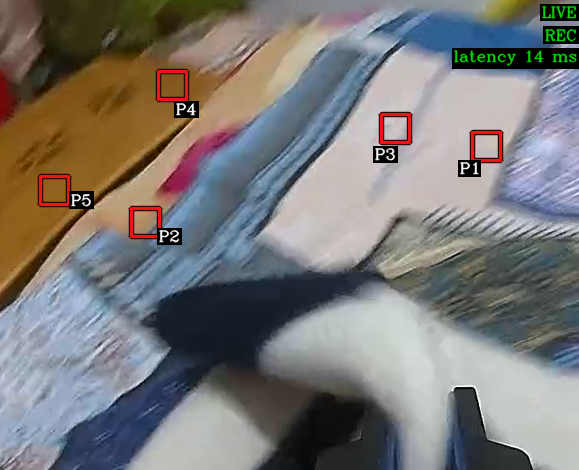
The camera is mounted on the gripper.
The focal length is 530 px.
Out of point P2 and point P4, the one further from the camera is point P4.
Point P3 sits 0.493 meters from the camera.
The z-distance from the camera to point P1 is 0.447 meters.
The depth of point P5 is 0.577 meters.
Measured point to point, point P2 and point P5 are 0.201 meters apart.
